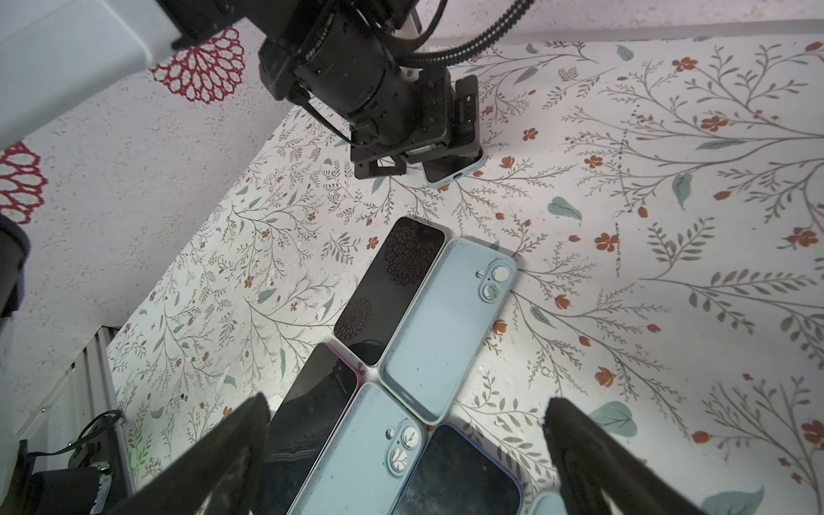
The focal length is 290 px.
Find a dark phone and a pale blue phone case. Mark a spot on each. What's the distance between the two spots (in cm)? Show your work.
Dark phone: at (367, 322), depth: about 29.9 cm
Pale blue phone case: at (425, 365), depth: about 26.0 cm
Offset across the image: about 6.4 cm
Depth offset = 29.9 - 26.0 = 3.9 cm
Straight-line distance = sqrt(offset across the image^2 + depth offset^2) = sqrt(6.4^2 + 3.9^2) = 7.5 cm
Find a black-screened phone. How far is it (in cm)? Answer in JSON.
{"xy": [459, 481], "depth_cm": 20.5}
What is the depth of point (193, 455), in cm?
6.7
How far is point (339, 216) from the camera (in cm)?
39.8
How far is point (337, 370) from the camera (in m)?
0.286
